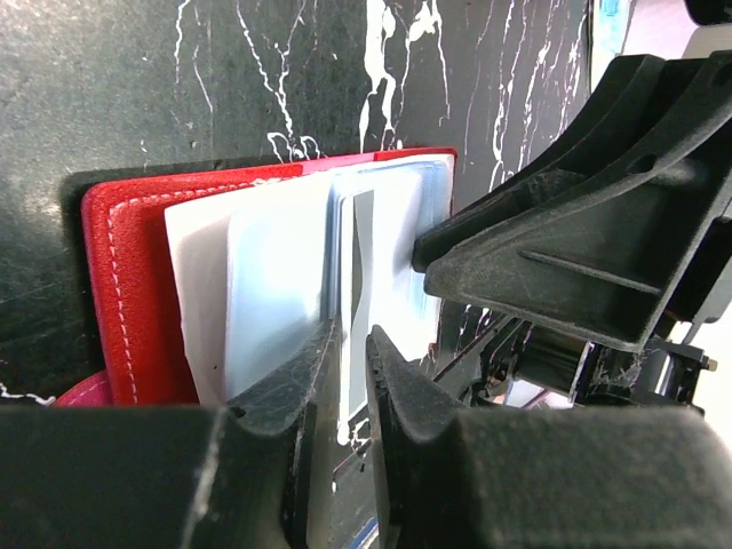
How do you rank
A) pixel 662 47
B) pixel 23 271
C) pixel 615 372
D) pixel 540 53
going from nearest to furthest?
pixel 23 271 < pixel 540 53 < pixel 615 372 < pixel 662 47

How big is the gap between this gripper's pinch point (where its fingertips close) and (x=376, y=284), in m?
0.03

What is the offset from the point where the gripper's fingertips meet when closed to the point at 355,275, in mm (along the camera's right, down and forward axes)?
(1, -20, 4)

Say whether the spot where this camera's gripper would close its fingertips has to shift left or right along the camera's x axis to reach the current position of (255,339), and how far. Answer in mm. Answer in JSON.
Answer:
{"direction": "left", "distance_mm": 26}

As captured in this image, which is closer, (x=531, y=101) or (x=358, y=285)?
(x=358, y=285)

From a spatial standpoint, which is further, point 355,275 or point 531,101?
point 531,101

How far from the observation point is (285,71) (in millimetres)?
119

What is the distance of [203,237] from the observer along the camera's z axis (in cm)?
10.3

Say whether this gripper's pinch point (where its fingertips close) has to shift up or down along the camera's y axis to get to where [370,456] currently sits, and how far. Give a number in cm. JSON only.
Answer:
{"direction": "down", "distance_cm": 7.7}

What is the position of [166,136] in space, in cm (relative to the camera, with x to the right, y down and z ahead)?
(-4.2, -3.1, 9.7)

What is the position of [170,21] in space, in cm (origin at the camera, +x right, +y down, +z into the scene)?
(-3.8, -5.3, 9.1)

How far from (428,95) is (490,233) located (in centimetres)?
6.7

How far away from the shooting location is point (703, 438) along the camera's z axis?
0.03m

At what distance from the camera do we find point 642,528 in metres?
0.03

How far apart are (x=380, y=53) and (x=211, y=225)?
8.9 centimetres

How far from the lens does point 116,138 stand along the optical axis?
3.48 inches

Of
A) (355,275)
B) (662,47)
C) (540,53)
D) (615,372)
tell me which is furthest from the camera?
(662,47)

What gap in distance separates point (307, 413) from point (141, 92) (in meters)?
0.07

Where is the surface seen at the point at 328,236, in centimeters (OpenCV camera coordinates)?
(-0.9, -1.3, 14.0)

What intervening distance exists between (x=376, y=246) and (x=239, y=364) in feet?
0.22

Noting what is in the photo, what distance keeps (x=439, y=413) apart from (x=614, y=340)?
11.4cm

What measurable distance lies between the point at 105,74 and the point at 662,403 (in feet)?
1.38

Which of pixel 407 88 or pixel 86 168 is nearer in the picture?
pixel 86 168

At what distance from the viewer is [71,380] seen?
0.309 feet

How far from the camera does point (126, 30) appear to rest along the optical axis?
85 millimetres

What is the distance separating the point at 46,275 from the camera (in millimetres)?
85

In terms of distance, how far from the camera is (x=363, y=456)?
232 millimetres
